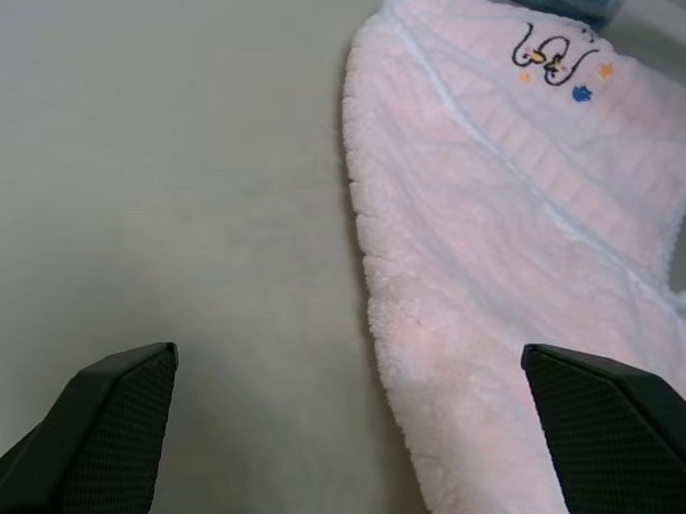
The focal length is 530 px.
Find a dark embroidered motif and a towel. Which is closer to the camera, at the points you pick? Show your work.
Dark embroidered motif: at (550, 55), depth ≈ 32.3 cm
Towel: at (529, 167), depth ≈ 25.5 cm
Depths: 25.5 < 32.3
Closer to the camera: towel
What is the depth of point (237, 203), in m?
0.20
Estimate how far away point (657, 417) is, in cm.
6.8
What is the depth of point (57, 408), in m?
0.07
